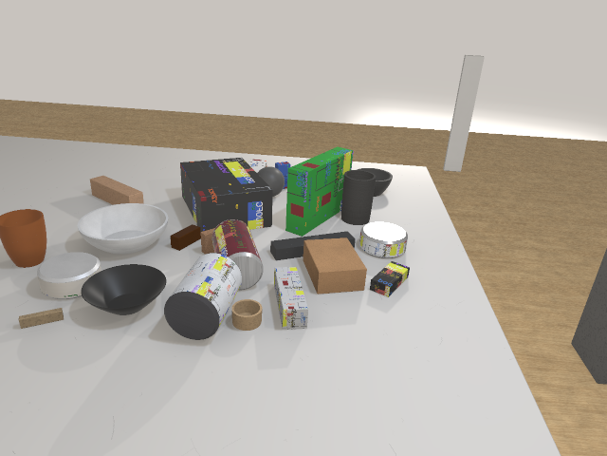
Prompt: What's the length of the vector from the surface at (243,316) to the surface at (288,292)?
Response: 3 in.

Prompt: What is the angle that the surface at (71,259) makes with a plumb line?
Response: 90 degrees.

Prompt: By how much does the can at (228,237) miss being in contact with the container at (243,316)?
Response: 2 in.

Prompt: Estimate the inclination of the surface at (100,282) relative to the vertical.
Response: 41 degrees.

